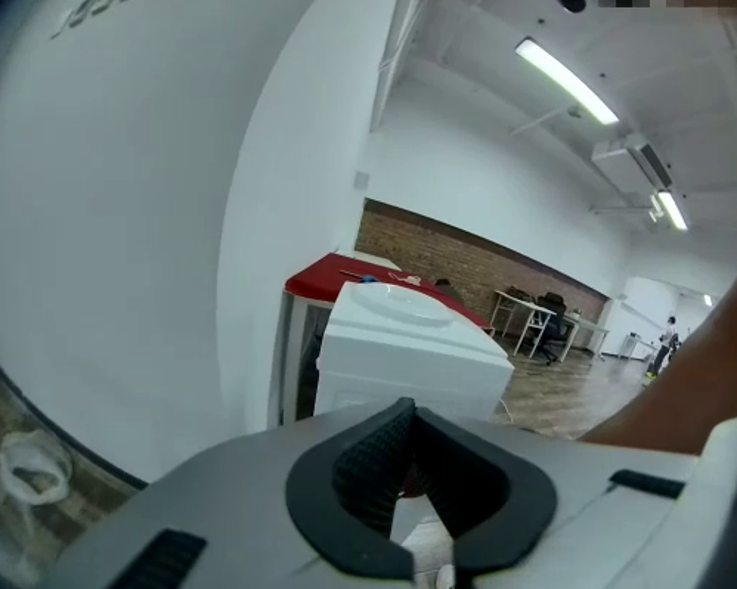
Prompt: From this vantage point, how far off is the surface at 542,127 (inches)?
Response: 74.8 in.

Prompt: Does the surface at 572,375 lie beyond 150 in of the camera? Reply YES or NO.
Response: NO

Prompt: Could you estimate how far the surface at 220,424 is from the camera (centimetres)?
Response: The depth is 38.0 cm.

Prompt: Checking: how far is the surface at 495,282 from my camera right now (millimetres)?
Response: Its depth is about 2885 mm.

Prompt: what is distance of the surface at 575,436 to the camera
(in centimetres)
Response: Roughly 112.8 cm from the viewpoint.

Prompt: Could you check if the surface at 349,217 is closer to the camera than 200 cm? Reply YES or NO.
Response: NO

